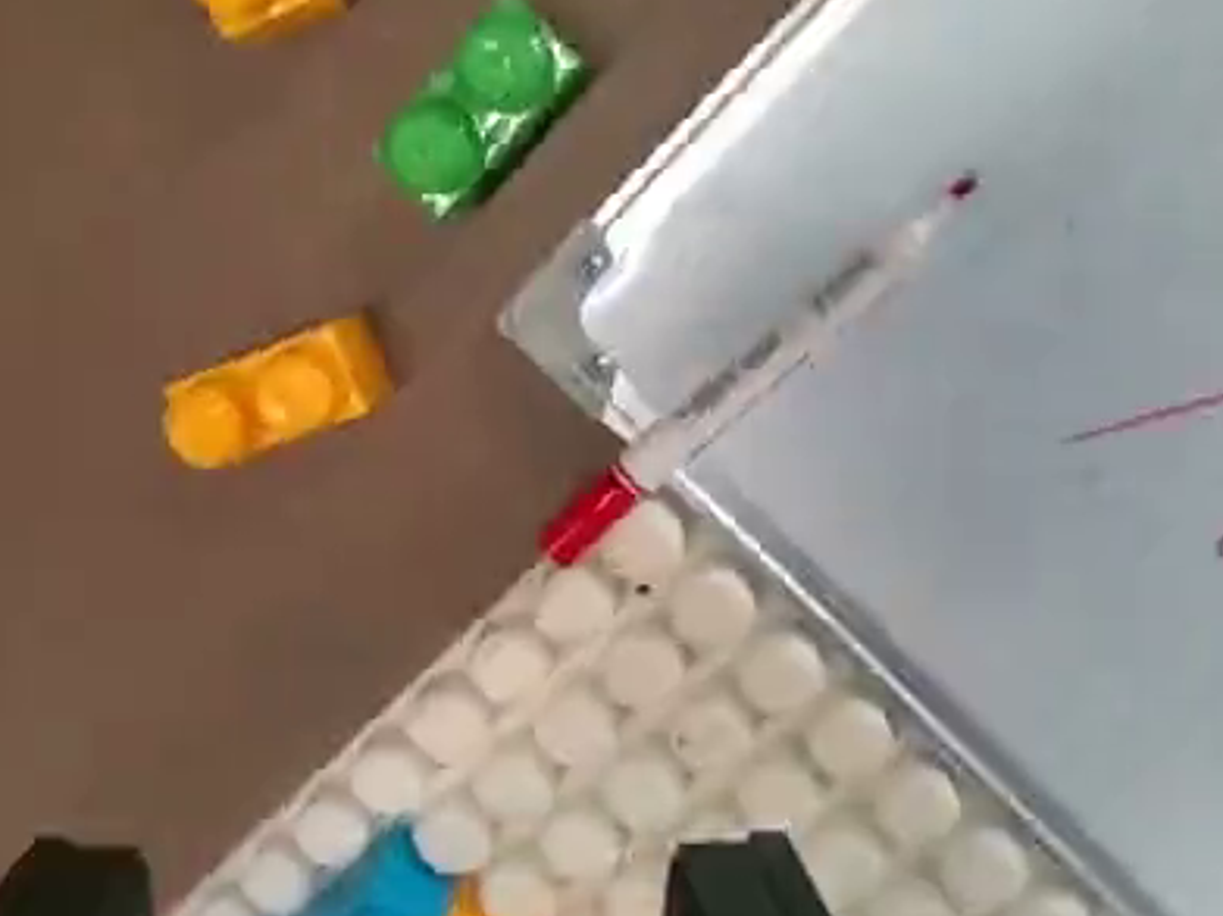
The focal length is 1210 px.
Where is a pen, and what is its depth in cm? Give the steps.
Pixel: (677, 439)
Edge pixels: (544, 550), (974, 187)
Span in pixels = sqrt((974 - 544)^2 + (550 - 187)^2) = 563 px
True span ≈ 16.7 cm
Distance = focal length * true span / span in pixels = 1210 * 16.7 / 563 = 35.9 cm
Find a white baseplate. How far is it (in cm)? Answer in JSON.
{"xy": [642, 701], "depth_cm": 39.7}
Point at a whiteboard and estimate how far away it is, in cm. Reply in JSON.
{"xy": [1183, 1], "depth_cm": 33.0}
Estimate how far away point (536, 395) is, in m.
0.41
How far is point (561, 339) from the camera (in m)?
0.38
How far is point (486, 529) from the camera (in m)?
0.43
